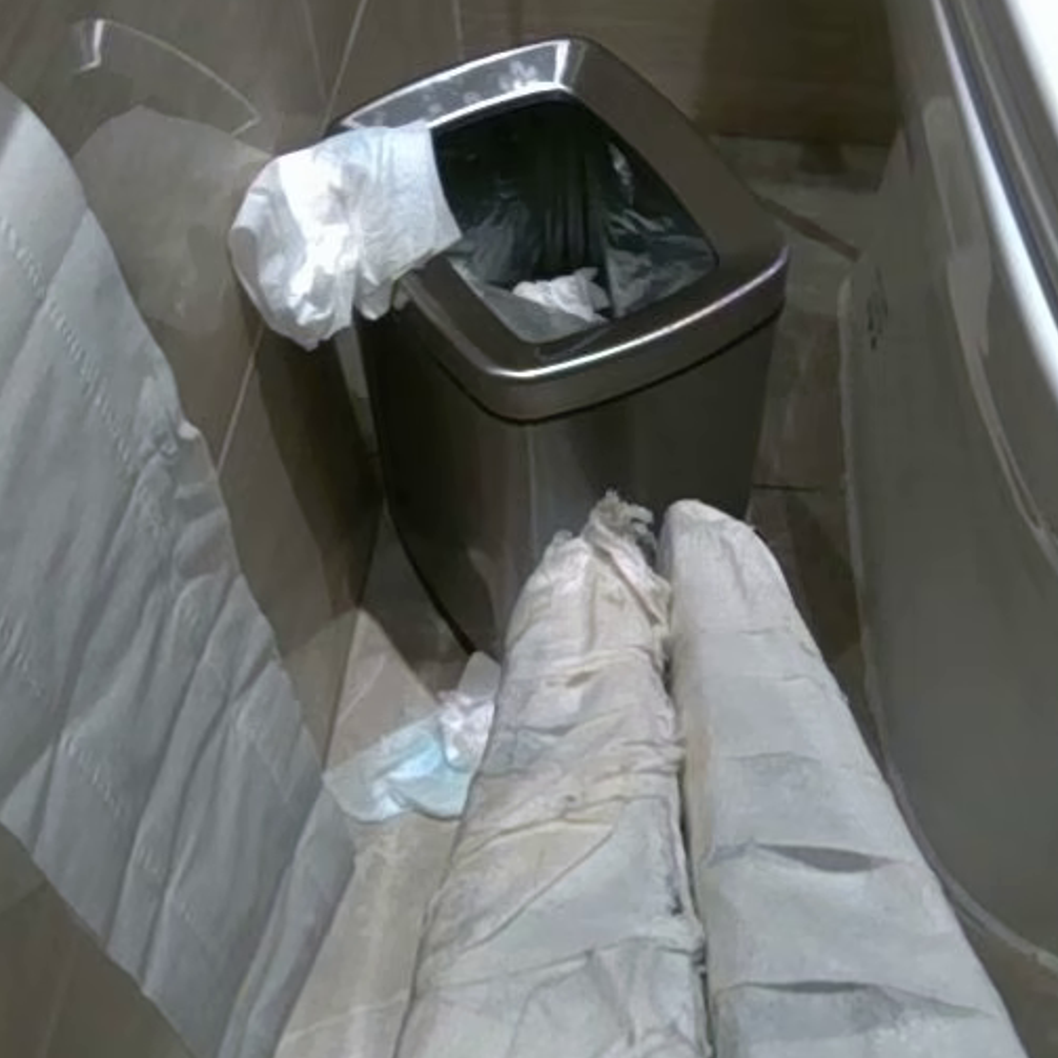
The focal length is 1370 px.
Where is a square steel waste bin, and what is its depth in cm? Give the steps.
Pixel: (531, 419)
Edge pixels: (366, 375), (782, 298)
Apparent size = √((782 - 366)² + (375 - 298)²) = 423 px
Actual size ≈ 21.5 cm
Depth = focal length · actual size / apparent size = 1370 · 21.5 / 423 = 69.6 cm
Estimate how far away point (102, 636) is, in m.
0.259
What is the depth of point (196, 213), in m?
0.558
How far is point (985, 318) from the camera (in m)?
0.485
